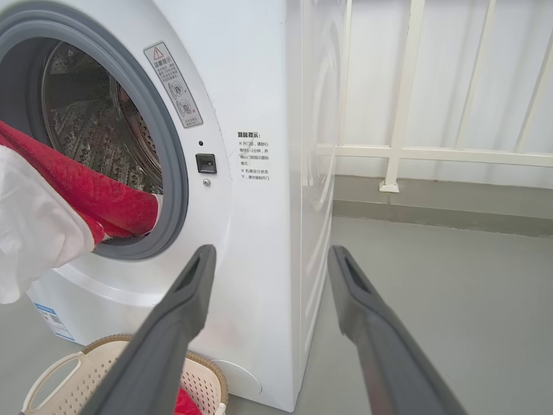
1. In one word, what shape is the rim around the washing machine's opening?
Round
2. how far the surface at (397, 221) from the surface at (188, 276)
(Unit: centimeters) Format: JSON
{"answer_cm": 108.8}
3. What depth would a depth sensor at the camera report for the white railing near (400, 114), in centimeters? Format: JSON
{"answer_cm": 98.0}
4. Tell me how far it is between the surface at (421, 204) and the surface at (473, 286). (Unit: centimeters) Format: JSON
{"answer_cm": 35.9}
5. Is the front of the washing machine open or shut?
The front of the washing machine is open.
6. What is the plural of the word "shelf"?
Shelves
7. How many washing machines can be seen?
Just one
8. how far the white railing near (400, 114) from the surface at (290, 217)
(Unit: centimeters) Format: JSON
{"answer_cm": 86.5}
